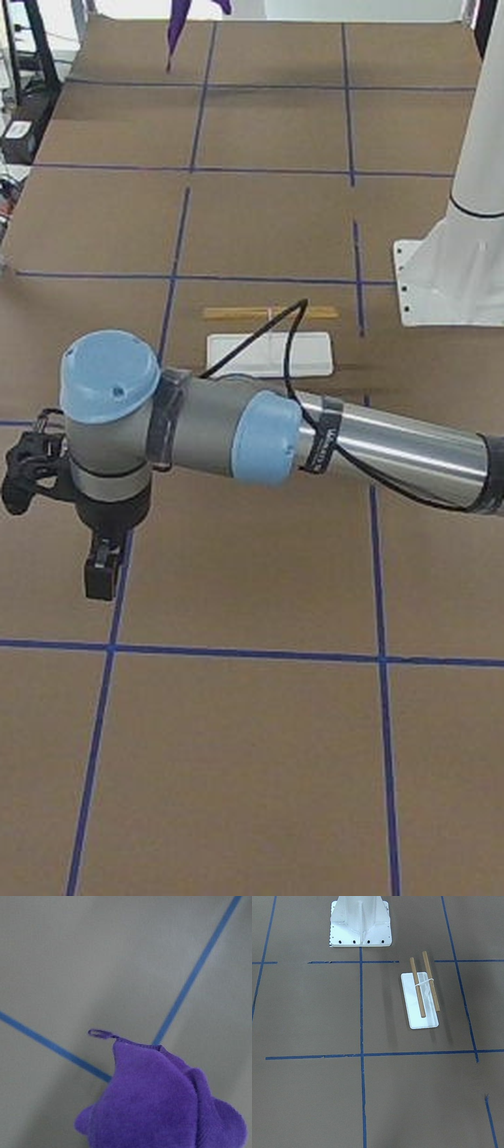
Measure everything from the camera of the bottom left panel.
depth at the point at <236, 959>: 0.42 meters
distance from camera to the point at <251, 949>: 0.42 meters
the point at <59, 910> z-depth: 0.44 meters
camera depth of the point at <39, 1014>: 0.42 meters
distance camera to the point at <77, 1135>: 0.40 meters
